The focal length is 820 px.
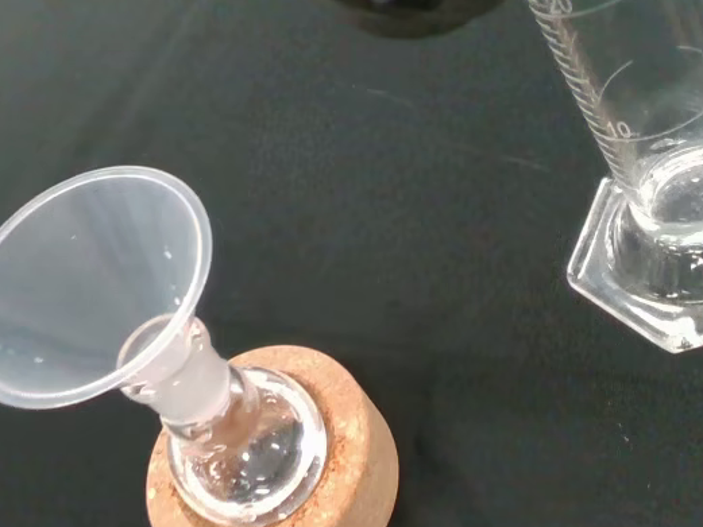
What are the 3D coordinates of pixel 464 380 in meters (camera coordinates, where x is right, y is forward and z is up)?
(0.039, 0.287, -0.041)

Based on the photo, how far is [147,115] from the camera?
46.1 centimetres

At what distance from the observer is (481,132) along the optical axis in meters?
0.357

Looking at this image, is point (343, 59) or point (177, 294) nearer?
point (177, 294)

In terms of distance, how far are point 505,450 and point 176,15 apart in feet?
1.201

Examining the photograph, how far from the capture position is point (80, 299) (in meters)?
0.211

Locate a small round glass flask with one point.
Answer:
(240,445)

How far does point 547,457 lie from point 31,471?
0.676 ft

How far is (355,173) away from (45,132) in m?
0.222

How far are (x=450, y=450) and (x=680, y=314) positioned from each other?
3.36 inches

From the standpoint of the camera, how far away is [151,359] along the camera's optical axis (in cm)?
17.0

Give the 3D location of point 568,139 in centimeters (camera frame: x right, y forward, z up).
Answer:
(8.8, 33.6, 5.0)

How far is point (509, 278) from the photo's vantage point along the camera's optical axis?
0.306 metres

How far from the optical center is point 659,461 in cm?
24.7

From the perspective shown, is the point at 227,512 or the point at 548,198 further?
the point at 548,198

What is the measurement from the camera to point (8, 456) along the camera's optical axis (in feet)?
1.129

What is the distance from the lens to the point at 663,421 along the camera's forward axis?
254 millimetres

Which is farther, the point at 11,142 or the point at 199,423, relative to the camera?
the point at 11,142
